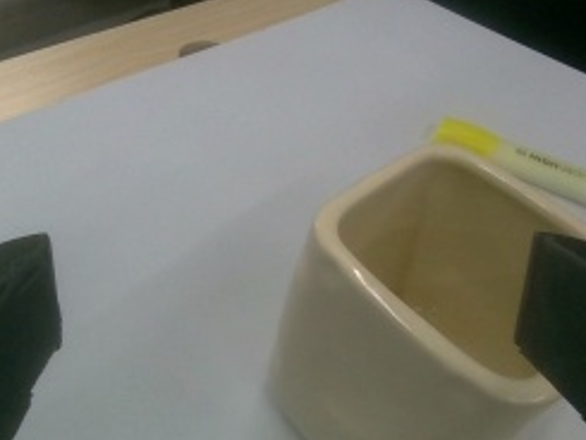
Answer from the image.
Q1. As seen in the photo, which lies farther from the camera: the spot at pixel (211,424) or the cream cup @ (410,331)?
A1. The spot at pixel (211,424) is deeper.

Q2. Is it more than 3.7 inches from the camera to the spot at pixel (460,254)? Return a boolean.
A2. True

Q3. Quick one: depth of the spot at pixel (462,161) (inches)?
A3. About 7.6 inches from the camera.

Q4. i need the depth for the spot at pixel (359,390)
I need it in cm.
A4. Roughly 16.2 centimeters.

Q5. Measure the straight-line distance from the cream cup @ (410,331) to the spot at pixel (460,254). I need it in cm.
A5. About 8.7 centimeters, straight-line.

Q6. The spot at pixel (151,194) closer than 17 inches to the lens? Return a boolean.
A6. True

